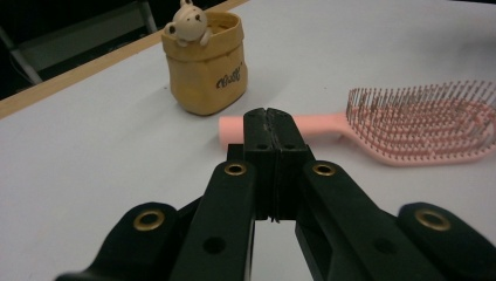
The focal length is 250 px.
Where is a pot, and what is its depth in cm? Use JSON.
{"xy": [206, 57], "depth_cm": 22.2}
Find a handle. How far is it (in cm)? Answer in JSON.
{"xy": [234, 124], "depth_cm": 21.0}
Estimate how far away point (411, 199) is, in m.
0.178
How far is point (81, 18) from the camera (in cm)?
141.7
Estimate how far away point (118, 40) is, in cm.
160.4
